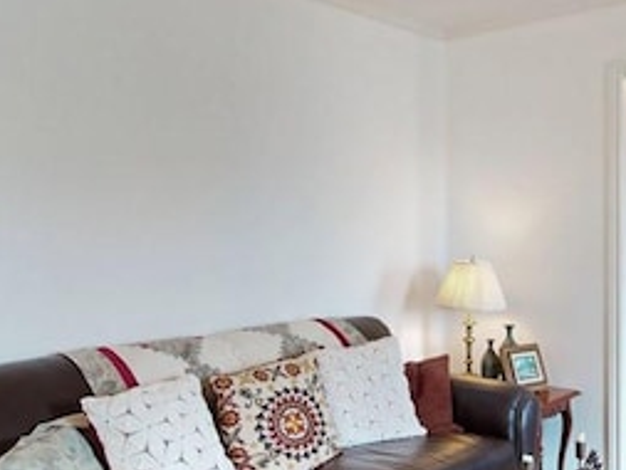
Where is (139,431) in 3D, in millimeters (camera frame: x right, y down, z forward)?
(-494, 585, 2259)

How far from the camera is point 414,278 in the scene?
4.05 m

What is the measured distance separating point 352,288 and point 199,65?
124cm

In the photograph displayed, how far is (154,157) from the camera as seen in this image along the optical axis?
3065 millimetres

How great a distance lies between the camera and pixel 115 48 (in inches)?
117

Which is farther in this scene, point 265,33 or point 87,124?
point 265,33

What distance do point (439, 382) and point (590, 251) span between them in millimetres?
1059

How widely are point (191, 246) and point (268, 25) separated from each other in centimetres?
104

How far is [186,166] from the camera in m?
3.16

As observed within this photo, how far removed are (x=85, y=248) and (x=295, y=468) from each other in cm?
110

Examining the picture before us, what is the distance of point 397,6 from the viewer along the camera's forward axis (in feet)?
12.2

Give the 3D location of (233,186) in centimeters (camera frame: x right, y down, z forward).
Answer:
(-31, -19, 331)

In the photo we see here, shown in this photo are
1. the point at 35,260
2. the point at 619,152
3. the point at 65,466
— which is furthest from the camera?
the point at 619,152

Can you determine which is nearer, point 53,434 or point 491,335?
point 53,434

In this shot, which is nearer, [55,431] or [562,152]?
[55,431]

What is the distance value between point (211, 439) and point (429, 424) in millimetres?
1014

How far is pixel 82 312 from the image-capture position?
2840mm

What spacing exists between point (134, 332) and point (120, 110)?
821mm

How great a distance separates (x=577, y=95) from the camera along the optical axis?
3550mm

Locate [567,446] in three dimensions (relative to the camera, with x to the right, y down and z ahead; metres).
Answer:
(1.28, 1.06, 3.50)

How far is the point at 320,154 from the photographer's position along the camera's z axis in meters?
3.64

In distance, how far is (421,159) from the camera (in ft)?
13.5

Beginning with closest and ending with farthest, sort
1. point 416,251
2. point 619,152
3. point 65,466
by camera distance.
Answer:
point 65,466 < point 619,152 < point 416,251
